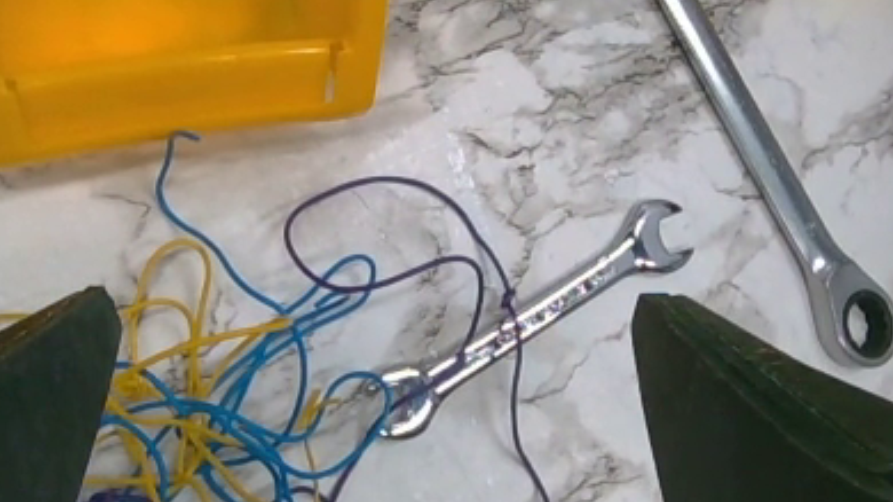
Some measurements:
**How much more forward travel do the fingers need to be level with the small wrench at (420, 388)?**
67 millimeters

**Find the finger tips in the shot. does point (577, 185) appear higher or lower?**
higher

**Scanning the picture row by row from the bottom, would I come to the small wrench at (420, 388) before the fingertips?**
yes

